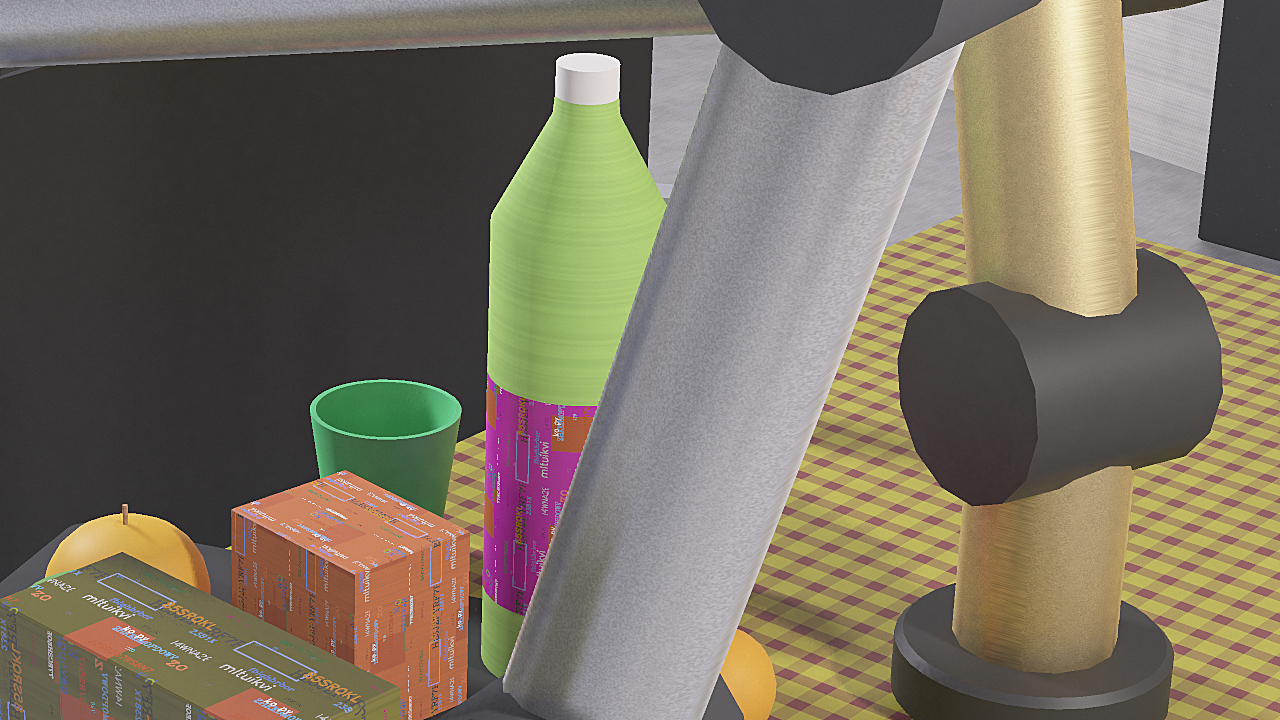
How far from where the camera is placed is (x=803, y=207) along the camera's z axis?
1.03 meters

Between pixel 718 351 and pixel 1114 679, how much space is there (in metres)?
0.56

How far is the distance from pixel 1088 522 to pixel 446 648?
31.3 centimetres

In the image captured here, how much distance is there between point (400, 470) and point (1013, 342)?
1.179ft

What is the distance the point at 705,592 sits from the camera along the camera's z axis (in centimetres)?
111.2

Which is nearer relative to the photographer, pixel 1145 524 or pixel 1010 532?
pixel 1010 532

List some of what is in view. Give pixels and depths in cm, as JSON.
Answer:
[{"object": "box", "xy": [361, 583], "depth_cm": 150.8}]

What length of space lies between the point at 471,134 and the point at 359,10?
1.23 m

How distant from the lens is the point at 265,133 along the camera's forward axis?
7.066ft

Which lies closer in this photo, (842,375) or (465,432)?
(842,375)

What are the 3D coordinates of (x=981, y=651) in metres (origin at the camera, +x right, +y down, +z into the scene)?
(0.166, 0.141, 1.574)

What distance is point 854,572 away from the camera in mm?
1739

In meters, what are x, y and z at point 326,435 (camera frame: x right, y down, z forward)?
(-0.162, 0.039, 1.680)

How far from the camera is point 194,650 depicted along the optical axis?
1130 millimetres

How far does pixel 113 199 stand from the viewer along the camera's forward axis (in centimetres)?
205.6

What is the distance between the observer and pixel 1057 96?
148.3 centimetres

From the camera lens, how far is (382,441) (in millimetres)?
1667

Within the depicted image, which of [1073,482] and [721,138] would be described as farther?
[1073,482]
